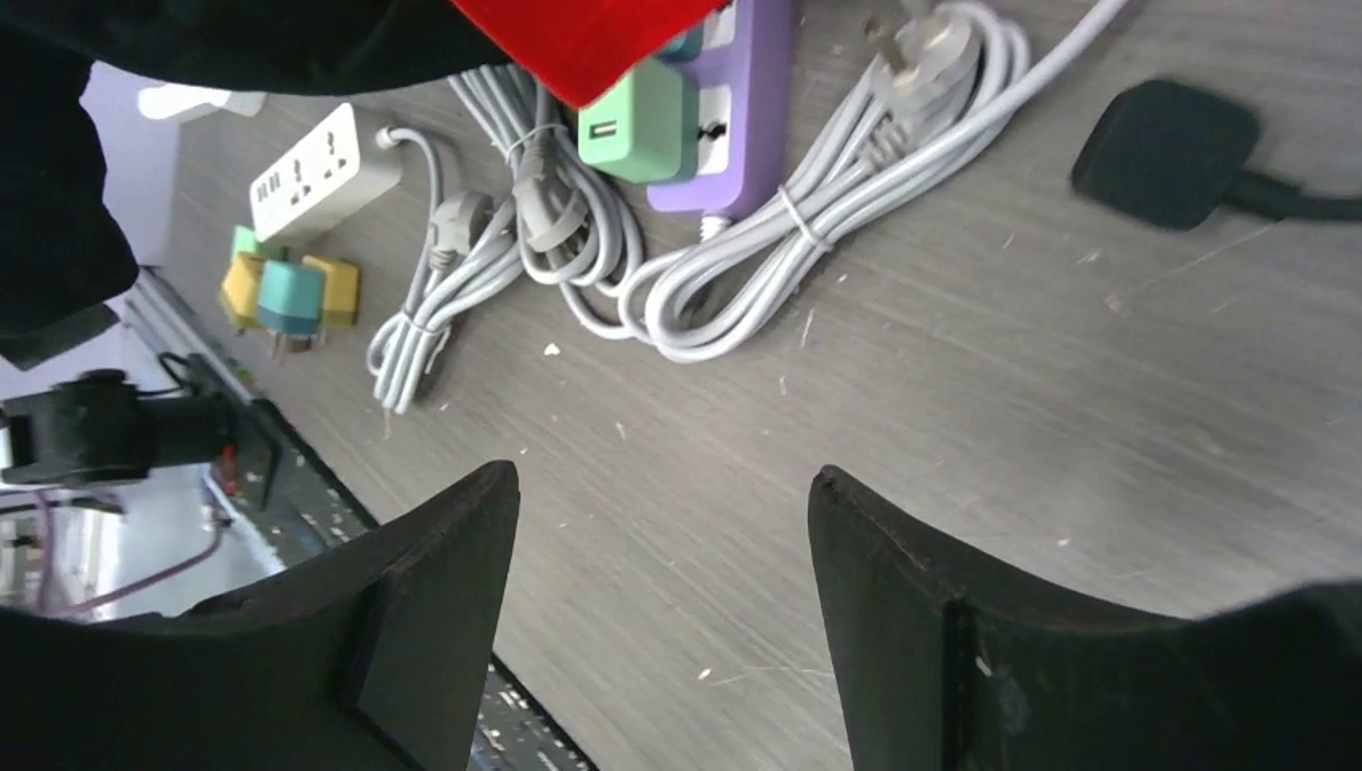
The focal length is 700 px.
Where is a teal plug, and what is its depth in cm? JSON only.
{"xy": [291, 281], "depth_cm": 46.0}
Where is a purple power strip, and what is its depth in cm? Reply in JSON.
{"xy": [739, 71], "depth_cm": 26.7}
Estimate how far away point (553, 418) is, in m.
0.38
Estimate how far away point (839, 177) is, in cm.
25.4
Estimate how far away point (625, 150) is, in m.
0.24
